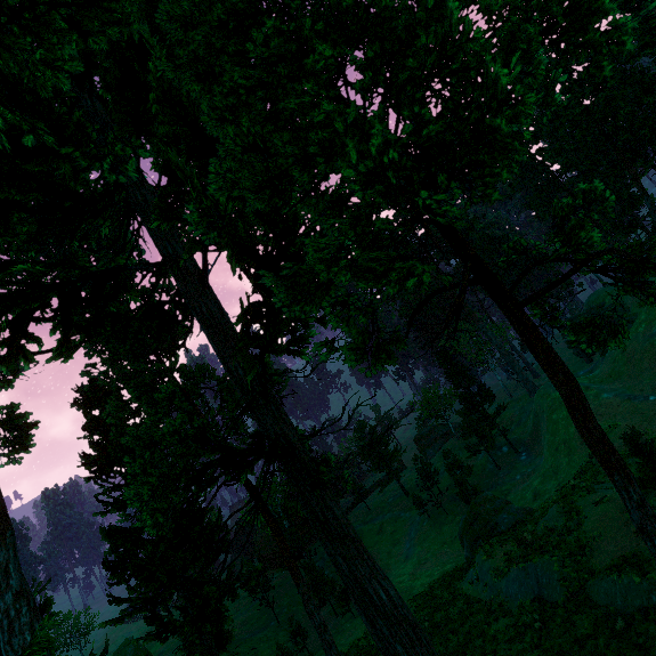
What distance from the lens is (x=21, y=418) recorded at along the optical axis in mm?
25057

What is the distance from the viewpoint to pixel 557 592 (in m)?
16.9

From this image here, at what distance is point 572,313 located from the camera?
3008 inches

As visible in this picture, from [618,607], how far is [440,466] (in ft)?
155

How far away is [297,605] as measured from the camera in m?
46.6

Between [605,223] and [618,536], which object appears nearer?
[618,536]

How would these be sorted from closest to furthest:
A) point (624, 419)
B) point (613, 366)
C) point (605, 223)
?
point (624, 419) → point (613, 366) → point (605, 223)

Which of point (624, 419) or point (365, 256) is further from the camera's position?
point (624, 419)

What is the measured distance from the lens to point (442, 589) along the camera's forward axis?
2803cm

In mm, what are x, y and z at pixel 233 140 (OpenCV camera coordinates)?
(-1905, -3747, 7189)

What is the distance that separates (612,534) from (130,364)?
988 inches

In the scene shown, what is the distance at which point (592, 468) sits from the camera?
2976 centimetres

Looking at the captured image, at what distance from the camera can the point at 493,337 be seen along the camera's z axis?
58.1 metres

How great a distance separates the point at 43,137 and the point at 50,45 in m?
3.33

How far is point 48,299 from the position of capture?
15.8 metres

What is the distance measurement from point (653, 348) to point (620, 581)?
99.7 feet

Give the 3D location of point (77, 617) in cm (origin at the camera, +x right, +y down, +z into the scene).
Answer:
(-4280, 4921, 6208)

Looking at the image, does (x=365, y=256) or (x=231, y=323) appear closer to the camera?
(x=365, y=256)

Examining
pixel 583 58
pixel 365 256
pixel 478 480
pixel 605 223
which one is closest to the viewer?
pixel 365 256

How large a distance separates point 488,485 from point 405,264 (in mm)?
48503

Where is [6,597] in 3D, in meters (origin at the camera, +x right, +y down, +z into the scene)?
(-14.35, 11.97, 16.16)

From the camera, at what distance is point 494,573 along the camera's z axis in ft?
73.2

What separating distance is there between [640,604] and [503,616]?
8.12 meters
